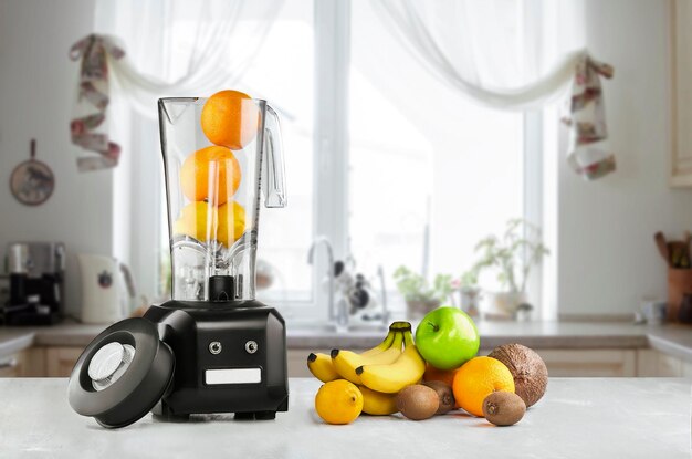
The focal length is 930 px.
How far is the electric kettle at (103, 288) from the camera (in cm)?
363.3
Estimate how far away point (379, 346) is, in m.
1.457
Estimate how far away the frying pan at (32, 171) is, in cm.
377.1
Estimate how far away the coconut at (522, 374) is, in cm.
139.8
